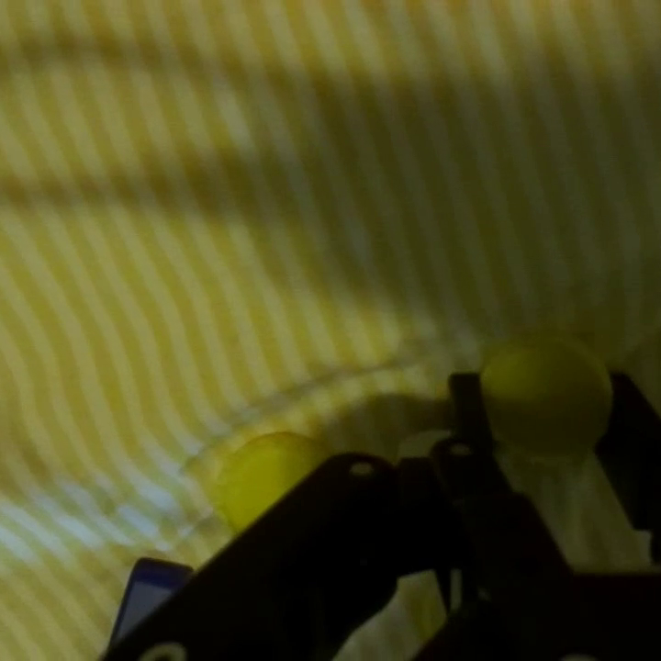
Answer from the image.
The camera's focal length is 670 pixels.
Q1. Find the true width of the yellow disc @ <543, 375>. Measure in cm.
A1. Roughly 2.9 cm.

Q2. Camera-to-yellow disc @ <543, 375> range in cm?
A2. Roughly 15.1 cm.

